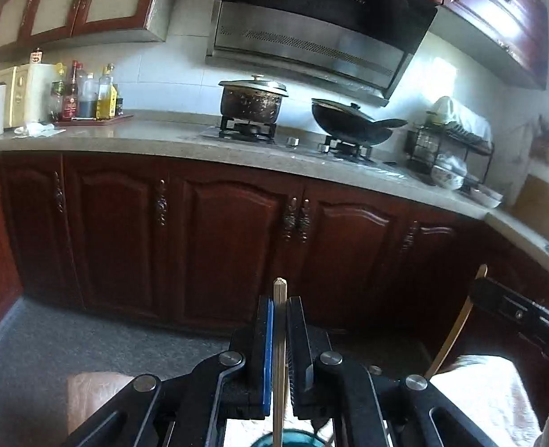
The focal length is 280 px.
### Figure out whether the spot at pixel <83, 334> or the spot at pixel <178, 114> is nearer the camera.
The spot at pixel <83, 334>.

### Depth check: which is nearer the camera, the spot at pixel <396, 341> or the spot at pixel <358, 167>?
The spot at pixel <358, 167>.

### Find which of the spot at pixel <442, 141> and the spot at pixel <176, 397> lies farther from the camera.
The spot at pixel <442, 141>.

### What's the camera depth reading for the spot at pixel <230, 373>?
About 3 inches.

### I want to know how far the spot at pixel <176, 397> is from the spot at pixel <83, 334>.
About 48 inches.

